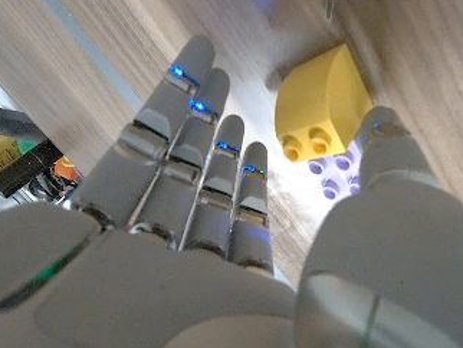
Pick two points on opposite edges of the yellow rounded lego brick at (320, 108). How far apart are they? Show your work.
Real size ≈ 4.7 cm
Endpoints: (275, 129), (365, 88)
Size in the image = √((365 - 275)² + (129 - 88)²) = 99 px
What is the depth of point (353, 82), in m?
0.144
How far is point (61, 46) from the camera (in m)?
0.281
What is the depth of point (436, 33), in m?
0.126
